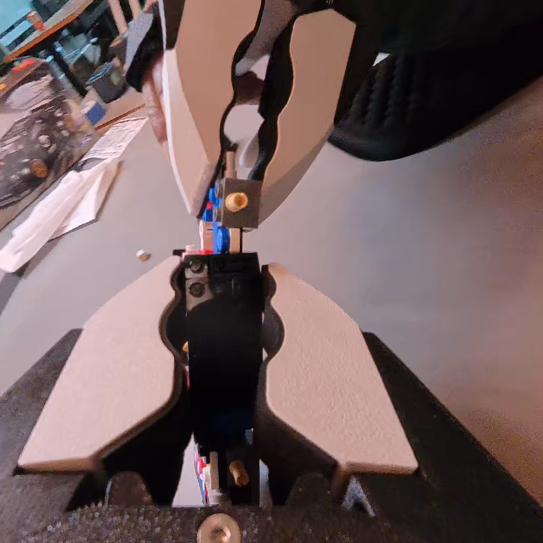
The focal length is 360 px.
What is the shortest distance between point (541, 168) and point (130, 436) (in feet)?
0.933

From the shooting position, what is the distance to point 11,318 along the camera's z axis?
1.203 ft

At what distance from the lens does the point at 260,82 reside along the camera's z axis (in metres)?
0.194

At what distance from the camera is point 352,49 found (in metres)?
0.154

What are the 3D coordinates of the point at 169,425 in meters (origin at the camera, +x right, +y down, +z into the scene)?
(-0.021, 0.031, 0.066)

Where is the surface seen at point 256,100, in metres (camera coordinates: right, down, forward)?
(-0.011, -0.092, 0.199)

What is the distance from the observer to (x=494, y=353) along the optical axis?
0.188 metres

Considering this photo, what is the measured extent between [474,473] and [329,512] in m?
0.029

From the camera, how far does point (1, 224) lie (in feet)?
1.790

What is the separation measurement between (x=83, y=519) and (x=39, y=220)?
540 millimetres

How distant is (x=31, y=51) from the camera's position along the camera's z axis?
2.718m

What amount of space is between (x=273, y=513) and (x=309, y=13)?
165 millimetres

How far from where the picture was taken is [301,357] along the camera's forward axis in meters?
0.085

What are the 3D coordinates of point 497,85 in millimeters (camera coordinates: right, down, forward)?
(163, -136, 299)

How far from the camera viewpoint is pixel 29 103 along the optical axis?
0.520 metres

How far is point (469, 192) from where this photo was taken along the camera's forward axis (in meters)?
0.258
